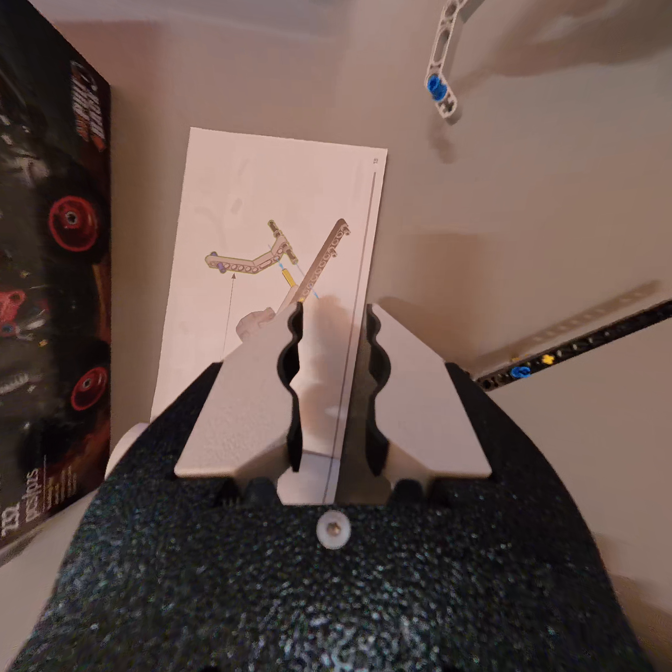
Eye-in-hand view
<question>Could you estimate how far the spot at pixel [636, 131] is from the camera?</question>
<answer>17.4 centimetres</answer>
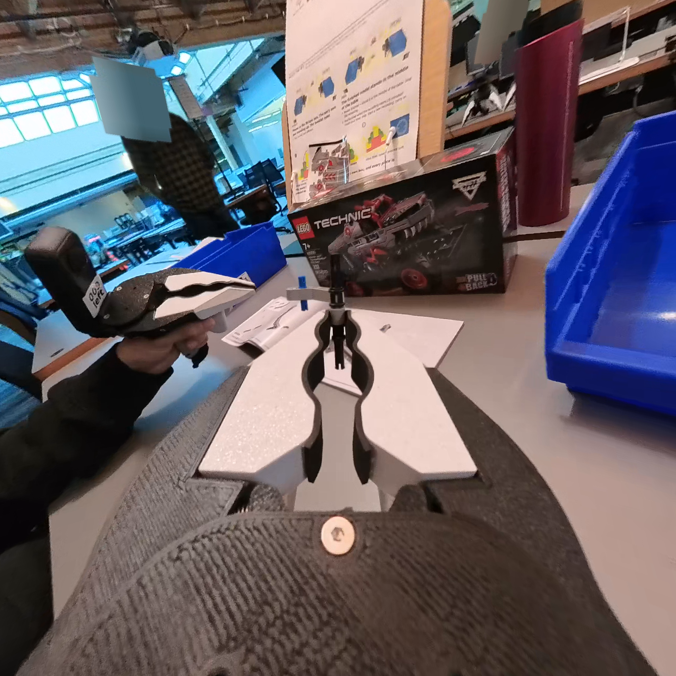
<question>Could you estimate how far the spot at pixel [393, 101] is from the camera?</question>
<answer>38.7 centimetres</answer>
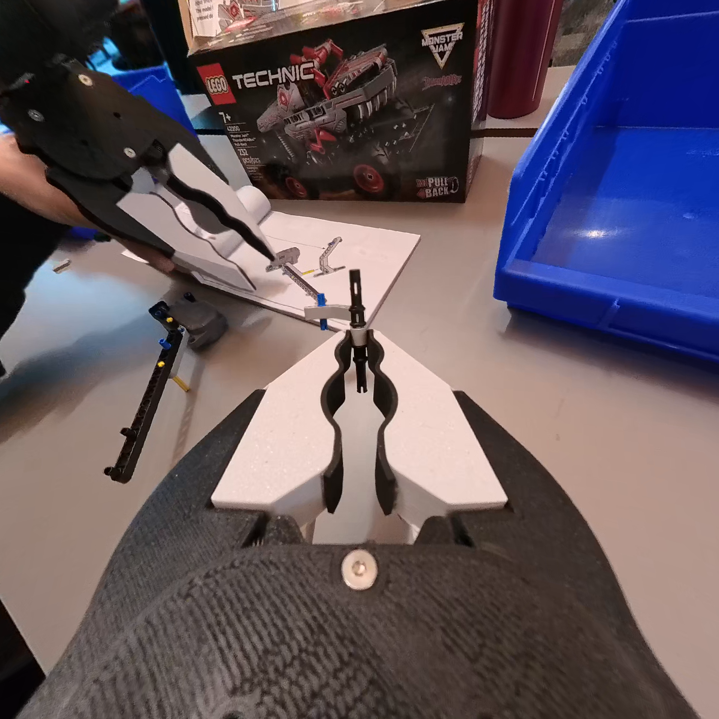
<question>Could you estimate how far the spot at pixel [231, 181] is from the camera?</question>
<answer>44.4 centimetres</answer>
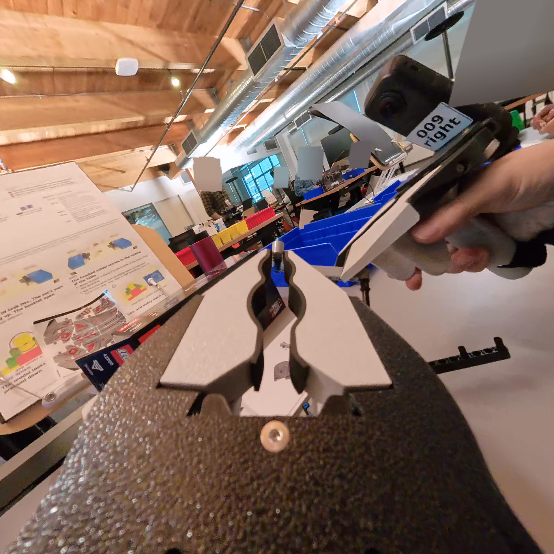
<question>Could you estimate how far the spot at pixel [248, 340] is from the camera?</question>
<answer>7.7 centimetres</answer>
